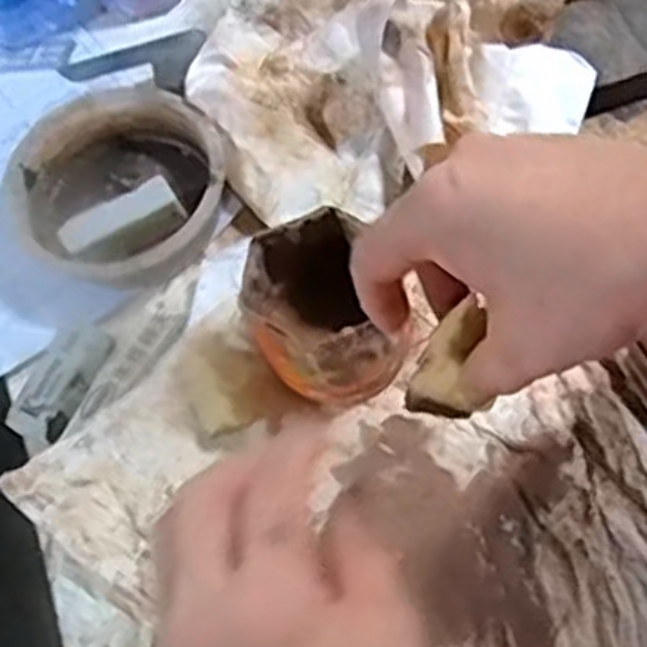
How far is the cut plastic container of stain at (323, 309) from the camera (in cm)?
51.1
